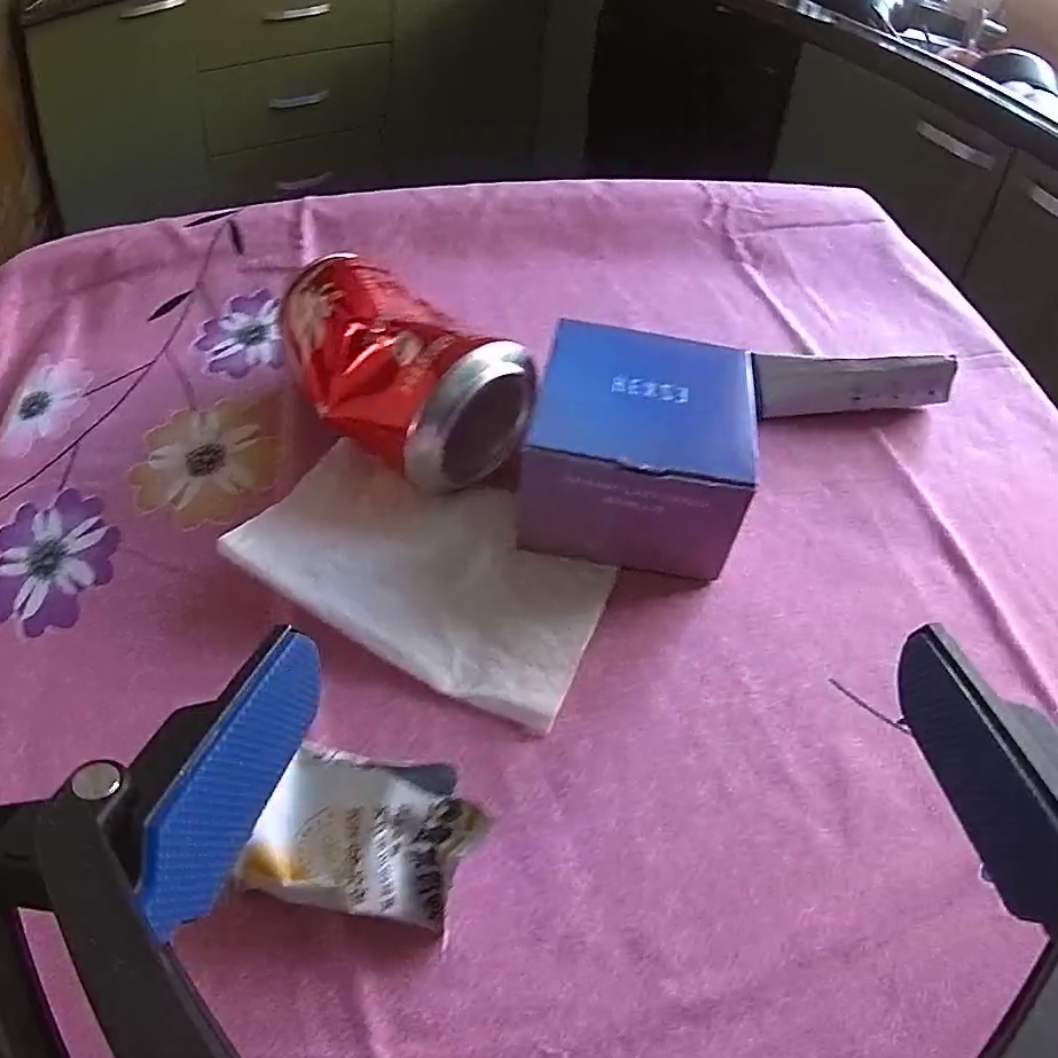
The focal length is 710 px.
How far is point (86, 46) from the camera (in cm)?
102.2
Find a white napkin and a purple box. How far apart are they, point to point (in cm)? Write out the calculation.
White napkin: pixel (425, 579), depth ~ 23.6 cm
Purple box: pixel (642, 449), depth ~ 22.7 cm
Difference across the image ~ 8.7 cm
Depth difference = 23.6 - 22.7 = 0.9 cm
Distance = sqrt(difference across the image**2 + depth difference**2) = sqrt(8.7**2 + 0.9**2) = 8.7 cm
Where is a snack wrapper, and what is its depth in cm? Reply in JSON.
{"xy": [361, 838], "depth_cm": 14.4}
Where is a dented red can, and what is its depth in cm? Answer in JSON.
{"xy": [438, 398], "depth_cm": 23.2}
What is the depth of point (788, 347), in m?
0.375
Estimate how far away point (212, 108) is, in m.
1.296
